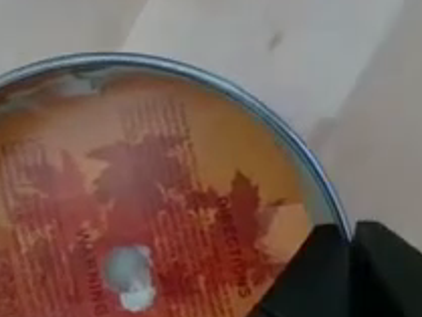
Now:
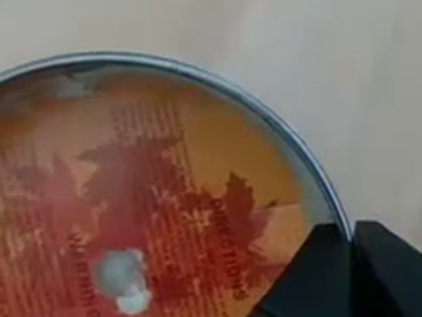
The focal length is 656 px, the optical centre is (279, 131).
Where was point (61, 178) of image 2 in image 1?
moved
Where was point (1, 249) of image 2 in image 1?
moved
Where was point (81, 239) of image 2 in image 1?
moved
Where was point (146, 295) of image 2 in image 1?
moved
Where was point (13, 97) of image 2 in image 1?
moved
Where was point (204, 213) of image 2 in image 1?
moved
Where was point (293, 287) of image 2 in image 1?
on the gripper
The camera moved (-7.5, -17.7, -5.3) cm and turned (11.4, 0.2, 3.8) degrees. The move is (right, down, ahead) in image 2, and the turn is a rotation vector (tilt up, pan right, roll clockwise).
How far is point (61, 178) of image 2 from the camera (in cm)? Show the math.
Match in image 1: it moved, so can't triangulate
Depth ≈ 12.5 cm
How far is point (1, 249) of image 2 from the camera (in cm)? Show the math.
Match in image 1: it moved, so can't triangulate
Depth ≈ 12.5 cm
